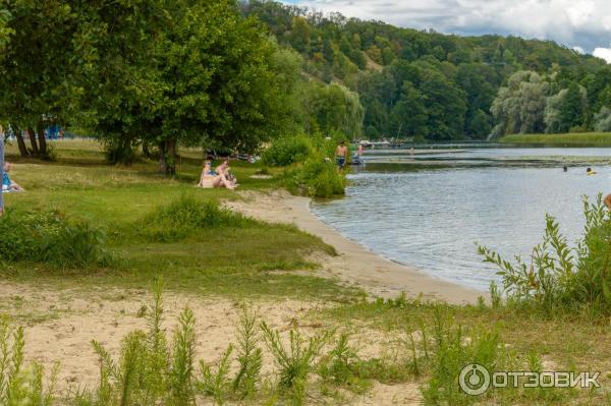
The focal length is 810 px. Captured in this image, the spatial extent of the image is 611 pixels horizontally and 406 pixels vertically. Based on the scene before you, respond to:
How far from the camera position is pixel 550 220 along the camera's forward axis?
9125 millimetres

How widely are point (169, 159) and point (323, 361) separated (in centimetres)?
2832

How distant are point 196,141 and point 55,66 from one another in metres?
20.3

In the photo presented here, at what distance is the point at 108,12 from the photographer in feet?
44.1

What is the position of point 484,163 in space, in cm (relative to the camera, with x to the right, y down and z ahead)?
(1668, -371, 7538)

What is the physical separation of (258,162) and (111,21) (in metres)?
45.5

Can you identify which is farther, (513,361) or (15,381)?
(513,361)

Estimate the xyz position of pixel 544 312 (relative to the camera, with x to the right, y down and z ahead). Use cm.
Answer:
(274, 126, 926)

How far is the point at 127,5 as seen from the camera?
13.0 metres

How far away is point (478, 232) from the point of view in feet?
81.6

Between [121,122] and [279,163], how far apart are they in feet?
59.6

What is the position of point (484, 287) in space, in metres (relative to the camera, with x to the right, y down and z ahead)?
(3.42, 1.62, 15.45)

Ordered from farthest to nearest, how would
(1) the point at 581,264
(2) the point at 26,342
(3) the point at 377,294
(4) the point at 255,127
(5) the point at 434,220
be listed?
1. (4) the point at 255,127
2. (5) the point at 434,220
3. (3) the point at 377,294
4. (1) the point at 581,264
5. (2) the point at 26,342

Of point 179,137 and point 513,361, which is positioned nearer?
point 513,361

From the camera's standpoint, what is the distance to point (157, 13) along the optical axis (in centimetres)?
1374

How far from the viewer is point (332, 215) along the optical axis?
28.7 meters

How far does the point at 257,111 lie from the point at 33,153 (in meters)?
12.2

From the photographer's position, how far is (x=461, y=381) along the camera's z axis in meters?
5.98

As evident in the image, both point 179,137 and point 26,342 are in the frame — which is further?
point 179,137

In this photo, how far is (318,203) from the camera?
33719 mm

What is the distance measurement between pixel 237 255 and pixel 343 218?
1327 centimetres

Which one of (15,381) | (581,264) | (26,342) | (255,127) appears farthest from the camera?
(255,127)

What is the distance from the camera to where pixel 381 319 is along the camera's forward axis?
925 cm
